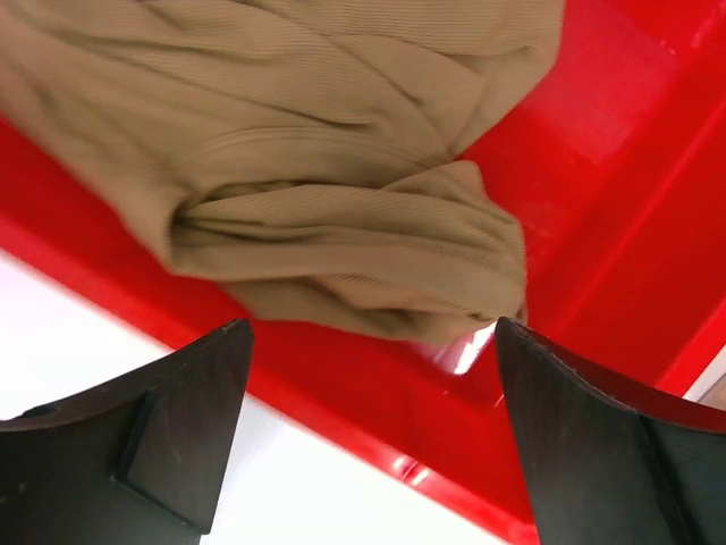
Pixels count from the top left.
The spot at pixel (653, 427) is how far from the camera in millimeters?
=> 65
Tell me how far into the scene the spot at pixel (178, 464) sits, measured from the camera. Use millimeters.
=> 95
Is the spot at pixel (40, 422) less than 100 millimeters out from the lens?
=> yep
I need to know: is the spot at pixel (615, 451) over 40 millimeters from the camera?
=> yep
